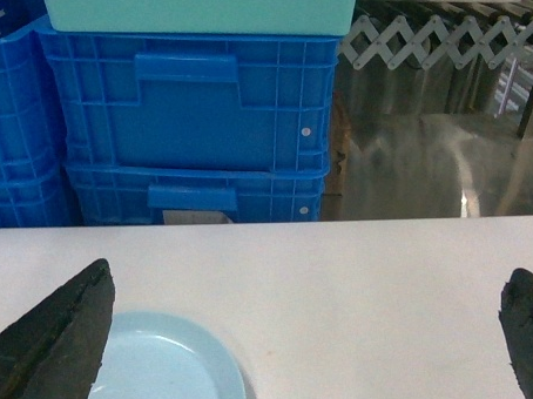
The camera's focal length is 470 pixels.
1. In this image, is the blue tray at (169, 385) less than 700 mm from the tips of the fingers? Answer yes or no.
yes
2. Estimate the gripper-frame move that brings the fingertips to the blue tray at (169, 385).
left by 85 mm, down by 254 mm, forward by 154 mm
